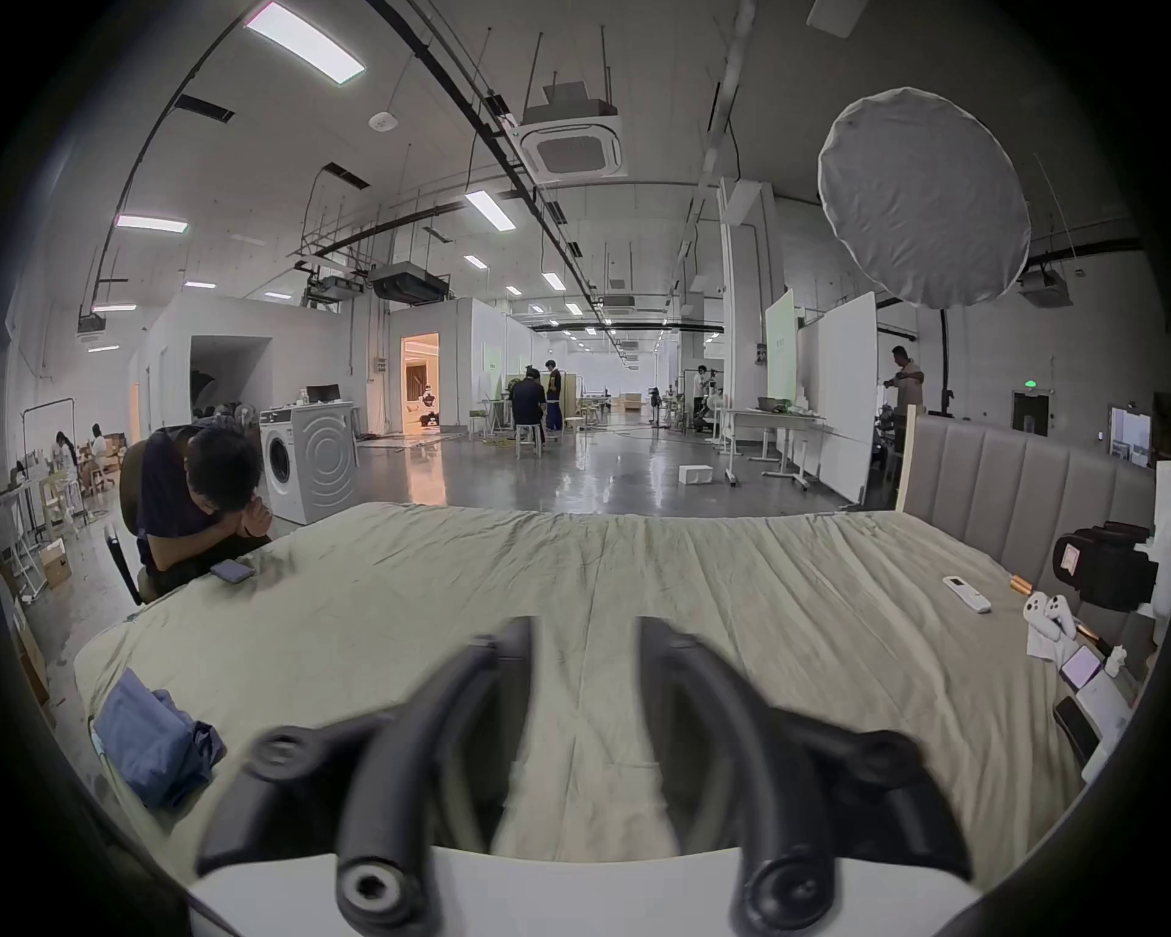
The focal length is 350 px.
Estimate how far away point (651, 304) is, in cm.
737.8
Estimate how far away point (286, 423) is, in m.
1.752
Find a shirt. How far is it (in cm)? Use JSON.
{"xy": [526, 395], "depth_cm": 428.6}
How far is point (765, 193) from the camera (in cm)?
454.9
